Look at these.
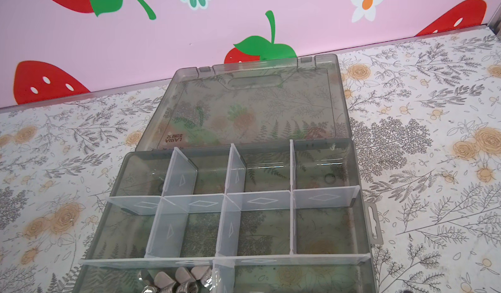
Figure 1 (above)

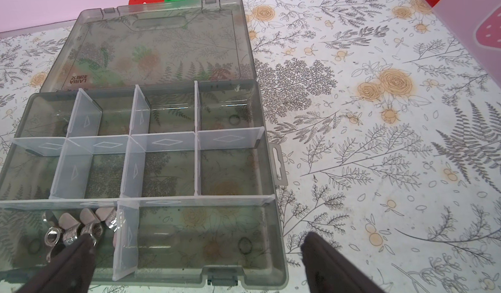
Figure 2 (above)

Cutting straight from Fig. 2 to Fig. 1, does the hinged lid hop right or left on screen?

Right.

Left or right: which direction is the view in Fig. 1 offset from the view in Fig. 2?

Left.

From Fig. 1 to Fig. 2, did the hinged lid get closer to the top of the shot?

Yes.

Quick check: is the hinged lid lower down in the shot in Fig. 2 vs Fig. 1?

No.

